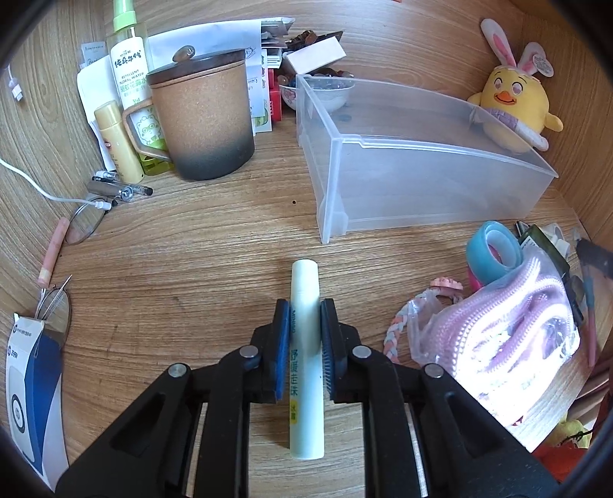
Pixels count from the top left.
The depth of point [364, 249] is 159 mm.
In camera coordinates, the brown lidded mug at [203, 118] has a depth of 152 mm.
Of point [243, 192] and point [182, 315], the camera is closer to point [182, 315].
